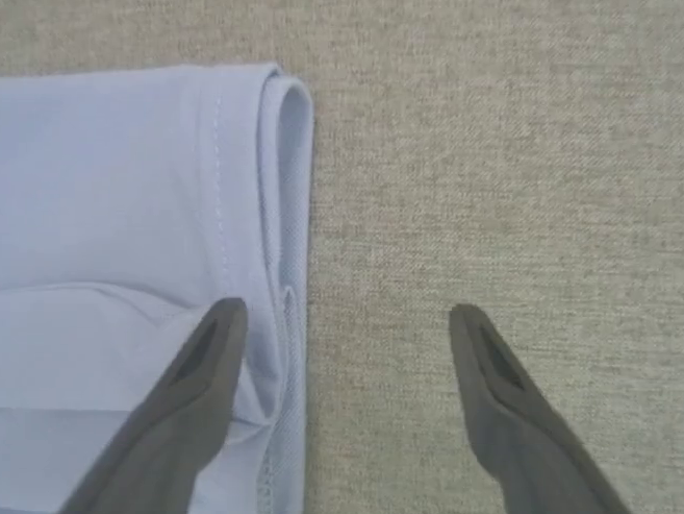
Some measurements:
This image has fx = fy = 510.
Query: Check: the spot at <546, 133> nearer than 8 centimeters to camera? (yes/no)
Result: No
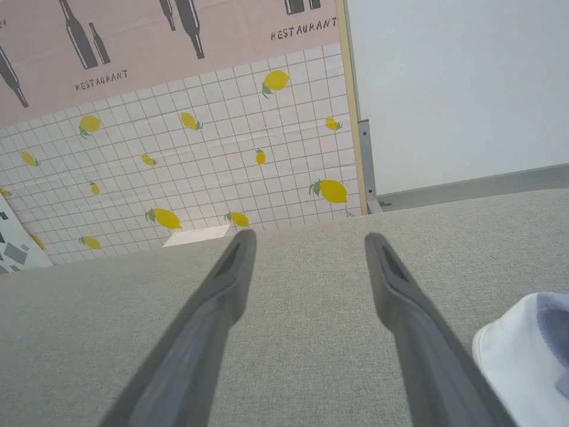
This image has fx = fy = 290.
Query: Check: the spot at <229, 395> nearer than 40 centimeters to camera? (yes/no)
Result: Yes
